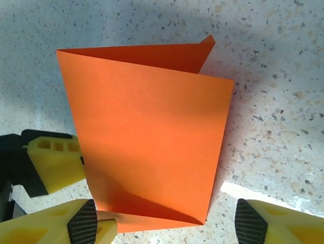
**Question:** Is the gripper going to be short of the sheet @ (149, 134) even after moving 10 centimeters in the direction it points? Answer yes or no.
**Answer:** No

